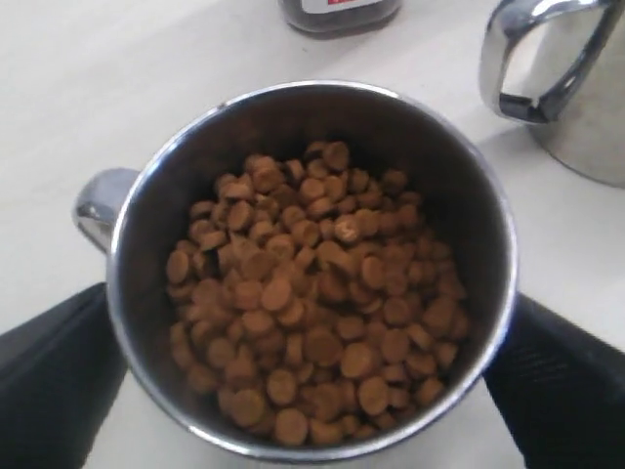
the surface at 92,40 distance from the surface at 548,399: 26 cm.
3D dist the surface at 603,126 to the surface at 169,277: 14 cm.
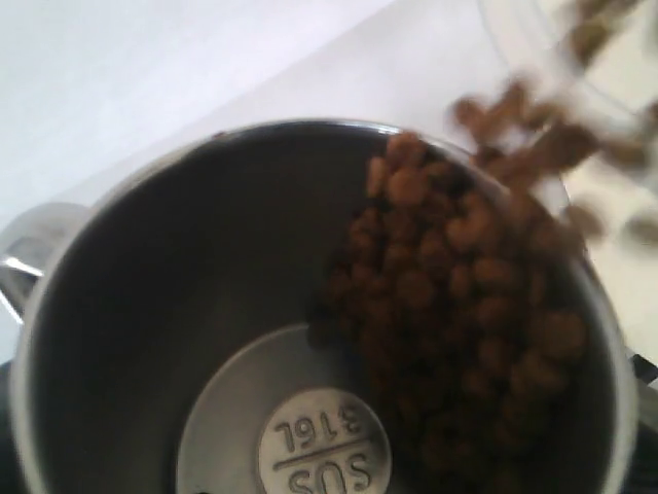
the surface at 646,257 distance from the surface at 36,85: 49 cm.
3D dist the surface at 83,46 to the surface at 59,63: 2 cm.
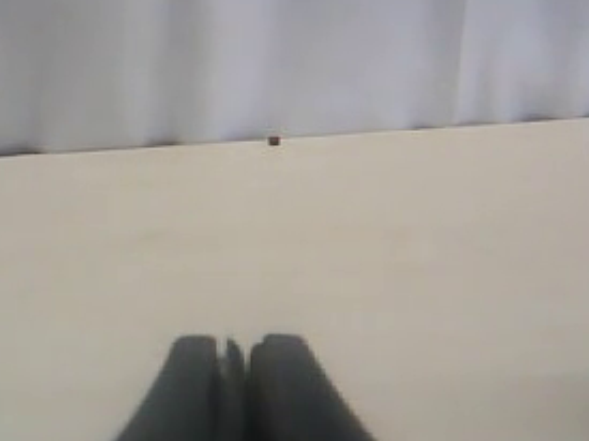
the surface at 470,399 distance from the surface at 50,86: 34 cm.
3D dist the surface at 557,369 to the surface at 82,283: 24 cm.
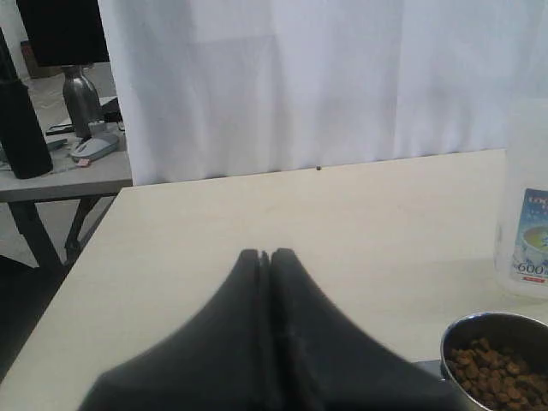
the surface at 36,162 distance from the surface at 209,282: 56 cm.
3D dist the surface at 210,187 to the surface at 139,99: 17 cm.
